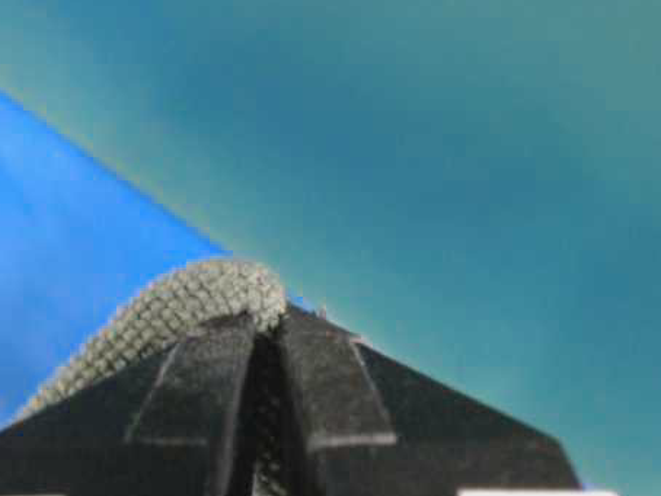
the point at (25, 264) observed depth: 449 mm
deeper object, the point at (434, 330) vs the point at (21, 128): the point at (21, 128)
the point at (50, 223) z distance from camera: 459 mm
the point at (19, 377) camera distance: 419 mm
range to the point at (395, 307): 427 mm
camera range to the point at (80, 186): 470 mm
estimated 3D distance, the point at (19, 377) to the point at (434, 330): 188 mm
